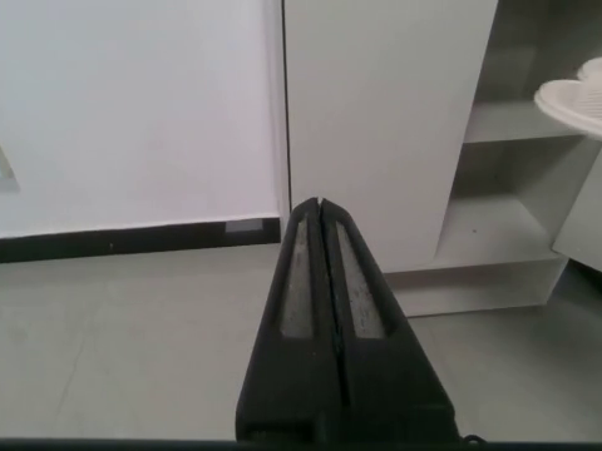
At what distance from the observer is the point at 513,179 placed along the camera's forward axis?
2.529ft

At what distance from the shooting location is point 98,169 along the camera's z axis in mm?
723

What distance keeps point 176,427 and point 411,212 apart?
0.457 metres

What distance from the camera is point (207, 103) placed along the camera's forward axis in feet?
2.235

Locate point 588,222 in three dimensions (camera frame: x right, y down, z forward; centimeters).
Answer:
(41.2, -0.4, 59.5)

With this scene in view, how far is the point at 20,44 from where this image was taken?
0.598m

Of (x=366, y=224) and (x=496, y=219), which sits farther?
(x=496, y=219)

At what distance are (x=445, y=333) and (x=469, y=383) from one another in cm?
9.2

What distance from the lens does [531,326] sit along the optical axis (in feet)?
2.368

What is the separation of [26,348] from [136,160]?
37.4 cm

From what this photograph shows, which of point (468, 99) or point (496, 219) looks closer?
point (468, 99)

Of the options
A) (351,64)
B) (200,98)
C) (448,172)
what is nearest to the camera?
(351,64)

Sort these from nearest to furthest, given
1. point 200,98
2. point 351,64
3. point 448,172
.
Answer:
point 351,64
point 448,172
point 200,98

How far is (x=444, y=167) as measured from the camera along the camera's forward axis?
531 millimetres

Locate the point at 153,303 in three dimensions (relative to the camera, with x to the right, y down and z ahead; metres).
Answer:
(-0.272, 0.144, 0.737)

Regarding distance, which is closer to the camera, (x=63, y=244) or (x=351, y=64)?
(x=351, y=64)

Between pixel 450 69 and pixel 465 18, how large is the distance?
52mm

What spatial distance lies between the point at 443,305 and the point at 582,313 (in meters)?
0.255

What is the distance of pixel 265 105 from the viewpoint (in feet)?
2.267

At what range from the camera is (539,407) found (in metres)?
0.620

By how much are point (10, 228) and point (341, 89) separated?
0.706m

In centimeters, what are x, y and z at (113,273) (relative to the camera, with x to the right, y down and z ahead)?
(-37.2, 9.5, 78.9)

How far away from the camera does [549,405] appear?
24.48 inches
